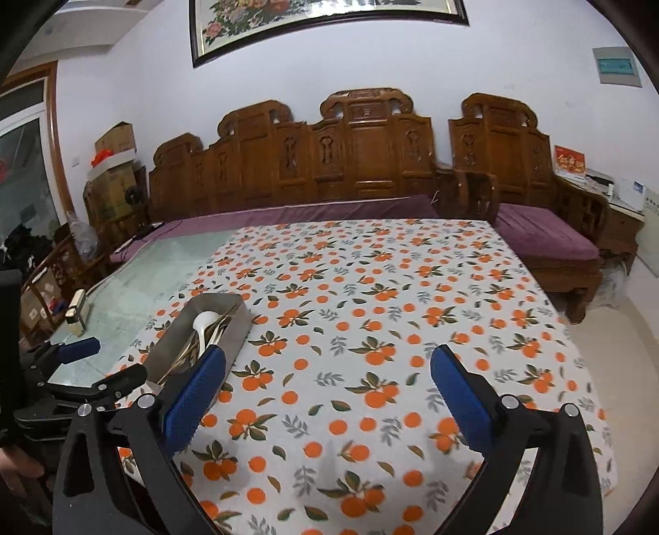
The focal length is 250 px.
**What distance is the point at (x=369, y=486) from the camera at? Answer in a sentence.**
The camera is 19.3 cm from the point at (x=369, y=486).

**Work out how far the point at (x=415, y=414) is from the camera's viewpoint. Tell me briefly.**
Somewhere near 25.9 cm.

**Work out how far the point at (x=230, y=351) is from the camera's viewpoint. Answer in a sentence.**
The point at (x=230, y=351) sits about 35.7 cm away.

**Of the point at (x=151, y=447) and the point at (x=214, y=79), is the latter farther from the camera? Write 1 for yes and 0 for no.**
1

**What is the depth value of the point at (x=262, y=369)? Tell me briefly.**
Around 34.7 cm.

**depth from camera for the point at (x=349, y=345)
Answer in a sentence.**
It's about 36.9 cm away.

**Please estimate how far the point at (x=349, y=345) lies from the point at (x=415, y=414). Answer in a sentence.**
The distance is about 14.5 cm.

